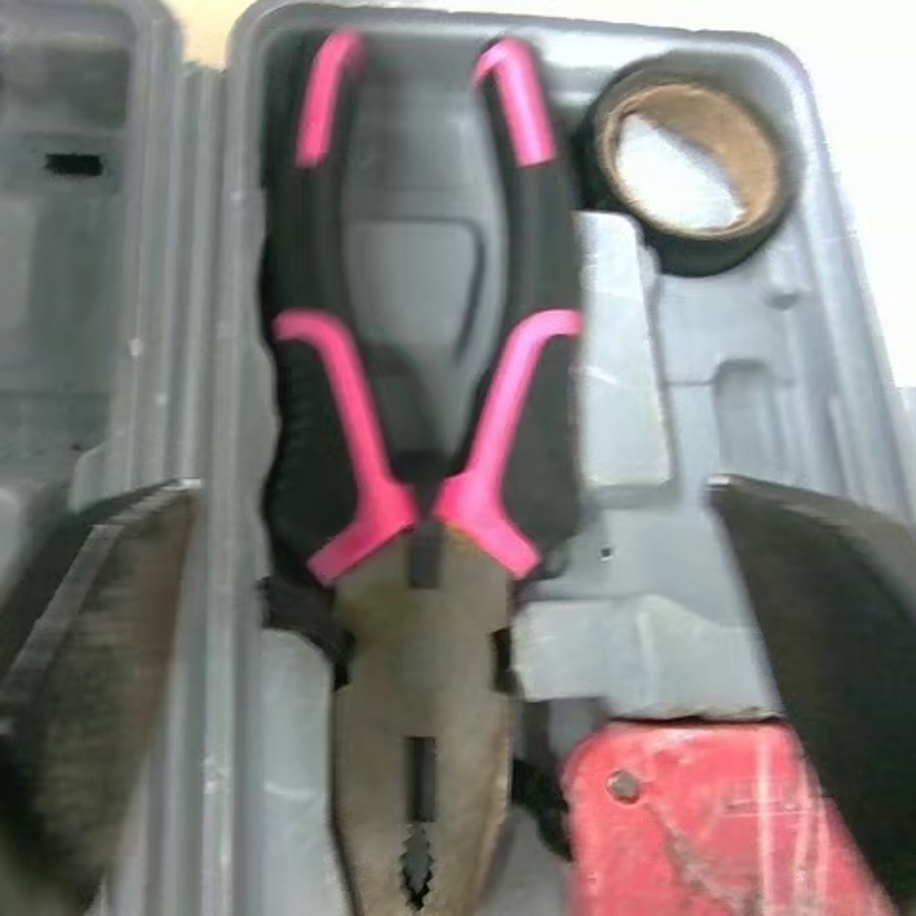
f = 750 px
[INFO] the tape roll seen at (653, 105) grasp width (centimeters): 4.3
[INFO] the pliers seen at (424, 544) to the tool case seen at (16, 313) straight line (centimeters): 8.5
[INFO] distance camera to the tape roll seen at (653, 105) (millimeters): 149
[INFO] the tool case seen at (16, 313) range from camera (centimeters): 13.4
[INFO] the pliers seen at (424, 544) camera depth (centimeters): 11.6
